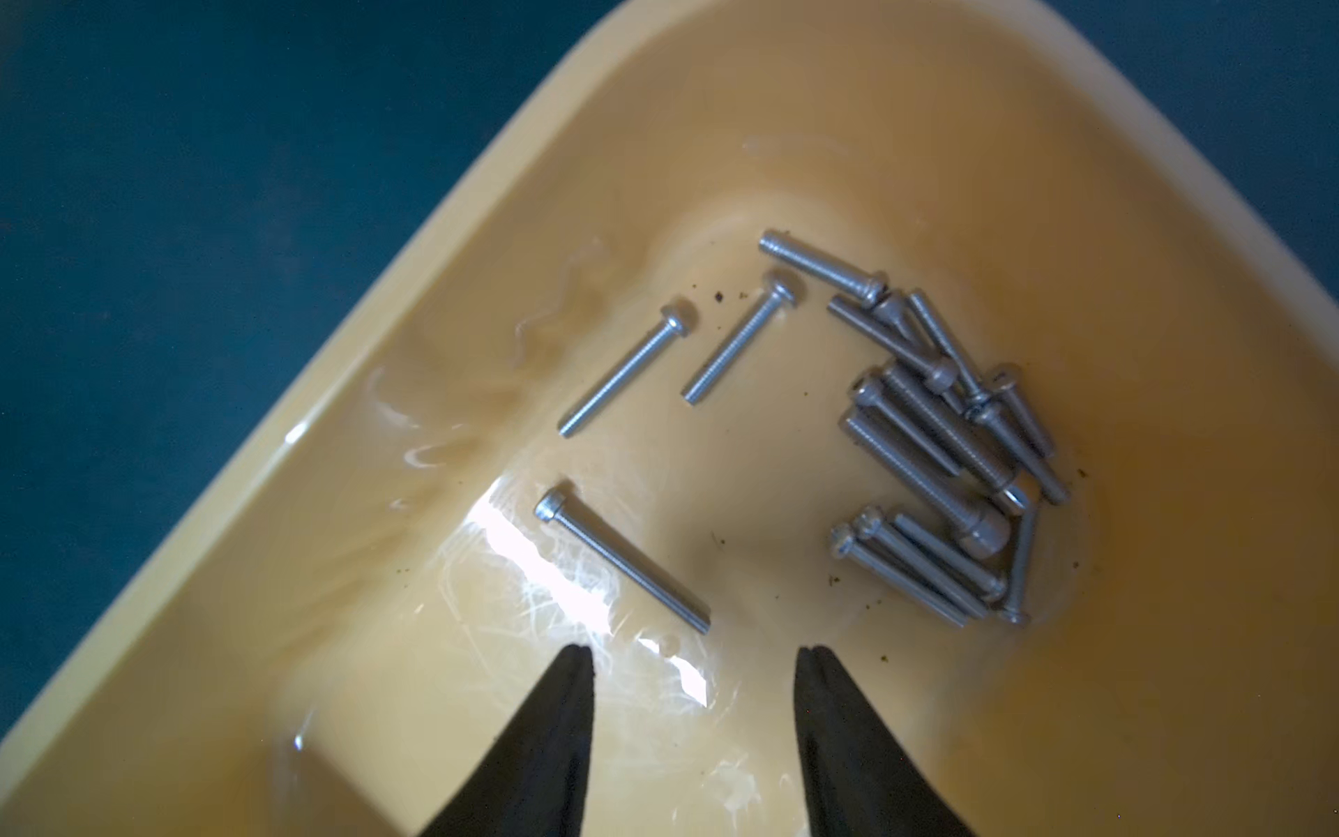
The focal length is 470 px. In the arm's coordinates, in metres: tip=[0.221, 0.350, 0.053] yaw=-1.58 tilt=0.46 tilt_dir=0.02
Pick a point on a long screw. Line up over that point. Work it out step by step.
Long screw: at (551, 510)
Where the gripper would land: (676, 603)
Gap right in the picture ≈ -0.035 m
Gap up in the picture ≈ 0.026 m
Picture right, in the arm's axes = (cos(yaw), sin(yaw)) = (cos(-1.58), sin(-1.58)) = (-0.009, -1.000)
Picture up, in the arm's axes = (-sin(yaw), cos(yaw)) = (1.000, -0.009)
Move = gap right * picture right + gap up * picture up = -0.035 * (-0.009, -1.000) + 0.026 * (1.000, -0.009) = (0.026, 0.035) m
Target = tip + move = (0.221, 0.350) + (0.026, 0.035) = (0.247, 0.385) m
Length of the move = sqrt(0.026^2 + 0.035^2) = 0.044 m
Lined up before the move (within 0.02 m)? 0.044 >= 0.02, so no
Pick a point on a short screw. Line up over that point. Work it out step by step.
Short screw: at (671, 326)
Where the gripper would land: (676, 603)
Gap right in the picture ≈ -0.002 m
Gap up in the picture ≈ 0.073 m
Picture right, in the arm's axes = (cos(yaw), sin(yaw)) = (cos(-1.58), sin(-1.58)) = (-0.009, -1.000)
Picture up, in the arm's axes = (-sin(yaw), cos(yaw)) = (1.000, -0.009)
Move = gap right * picture right + gap up * picture up = -0.002 * (-0.009, -1.000) + 0.073 * (1.000, -0.009) = (0.073, 0.001) m
Target = tip + move = (0.221, 0.350) + (0.073, 0.001) = (0.294, 0.351) m
Length of the move = sqrt(0.073^2 + 0.001^2) = 0.073 m
Lined up before the move (within 0.02 m)? 0.073 >= 0.02, so no
